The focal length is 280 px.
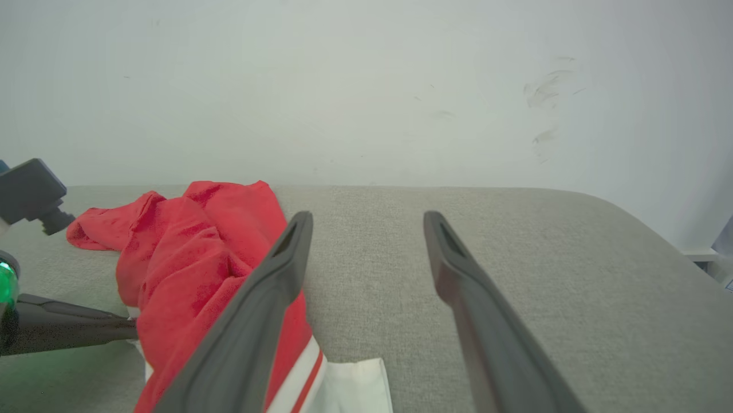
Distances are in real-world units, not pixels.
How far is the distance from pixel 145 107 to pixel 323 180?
416 mm

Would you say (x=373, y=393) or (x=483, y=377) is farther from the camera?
(x=373, y=393)

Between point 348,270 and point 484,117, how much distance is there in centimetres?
44.9

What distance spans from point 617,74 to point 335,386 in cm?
67.2

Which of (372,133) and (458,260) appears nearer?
(458,260)

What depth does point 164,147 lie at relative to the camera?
0.635 m

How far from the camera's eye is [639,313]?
0.698ft

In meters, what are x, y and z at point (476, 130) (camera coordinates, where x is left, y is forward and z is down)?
(-0.224, 0.562, -0.146)

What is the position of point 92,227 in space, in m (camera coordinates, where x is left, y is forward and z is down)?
(0.298, 0.292, 0.027)

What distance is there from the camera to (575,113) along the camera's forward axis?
52.8 cm

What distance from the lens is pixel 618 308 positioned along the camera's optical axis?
0.217m

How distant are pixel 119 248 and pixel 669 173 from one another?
0.963 metres

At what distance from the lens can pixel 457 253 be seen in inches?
3.30

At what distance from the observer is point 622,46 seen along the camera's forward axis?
1.525 ft

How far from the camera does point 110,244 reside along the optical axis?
284 millimetres

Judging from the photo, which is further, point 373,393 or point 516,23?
point 516,23

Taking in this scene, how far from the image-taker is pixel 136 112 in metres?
0.599

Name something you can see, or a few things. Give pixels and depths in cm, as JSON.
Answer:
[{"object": "pale wall", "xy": [366, 85], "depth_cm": 53.8}]
